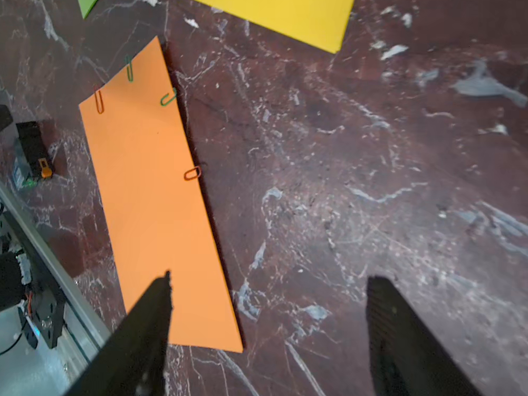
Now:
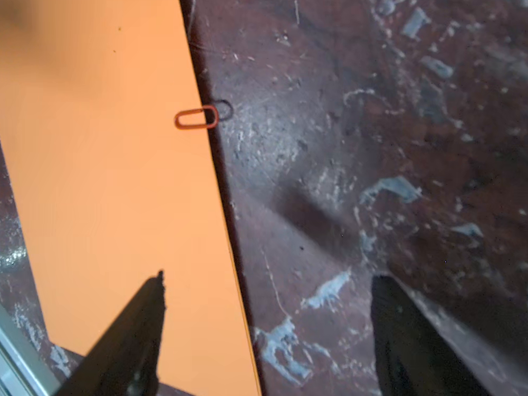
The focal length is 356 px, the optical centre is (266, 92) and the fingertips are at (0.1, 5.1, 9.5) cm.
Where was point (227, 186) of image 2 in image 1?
[210, 208]
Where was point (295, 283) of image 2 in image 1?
[245, 256]
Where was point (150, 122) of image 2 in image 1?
[171, 179]
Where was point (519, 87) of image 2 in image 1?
[303, 138]
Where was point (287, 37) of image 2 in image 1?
[224, 127]
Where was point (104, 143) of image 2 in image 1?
[153, 196]
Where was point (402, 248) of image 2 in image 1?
[282, 223]
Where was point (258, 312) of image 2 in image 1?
[233, 280]
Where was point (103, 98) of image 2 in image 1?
[150, 170]
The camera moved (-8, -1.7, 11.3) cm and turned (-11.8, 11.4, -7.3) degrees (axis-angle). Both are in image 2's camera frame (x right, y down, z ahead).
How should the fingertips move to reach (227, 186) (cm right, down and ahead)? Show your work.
Same point in image 1: (210, 208)
Lens distortion: small
Corrected for the turn = (210, 208) rotated by (11.8, -11.4, 7.3) degrees = (128, 123)
Shift in x = 128 - 227 = -99 px
Pixels from centre = 128 - 266 = -138 px
Depth = (focal length * move right - pixels from centre * move ahead) / shift = (356 * (-8) - (-138) * 11.3) / (-99) = (-2848 - (-1559.4)) / (-99) = -1288.6 / (-99) = 13.0 cm
Right of the camera ~ -1.4 cm
Down from the camera ~ 3.2 cm
From the fingertips = (right, down, depth) - fingertips = (-1.4, 3.2, 13.0) - (0.1, 5.1, 9.5) = (-1.5, -1.9, 3.5) cm
If I closed now, would that point be between the fingertips? no
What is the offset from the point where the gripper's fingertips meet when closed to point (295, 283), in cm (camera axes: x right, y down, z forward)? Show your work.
Same point in image 1: (245, 256)
Lens distortion: small
Corrected for the turn = (245, 256) rotated by (11.8, -11.4, 7.3) degrees = (160, 170)
Shift in x = 160 - 295 = -135 px
Pixels from centre = 160 - 266 = -106 px
Depth = (focal length * move right - pixels from centre * move ahead) / shift = (356 * (-8) - (-106) * 11.3) / (-135) = (-2848 - (-1197.8)) / (-135) = -1650.2 / (-135) = 12.2 cm
Right of the camera ~ 1.0 cm
Down from the camera ~ 6.1 cm
From the fingertips = (right, down, depth) - fingertips = (1.0, 6.1, 12.2) - (0.1, 5.1, 9.5) = (0.9, 1.0, 2.7) cm
If I closed now, would that point be between the fingertips? no
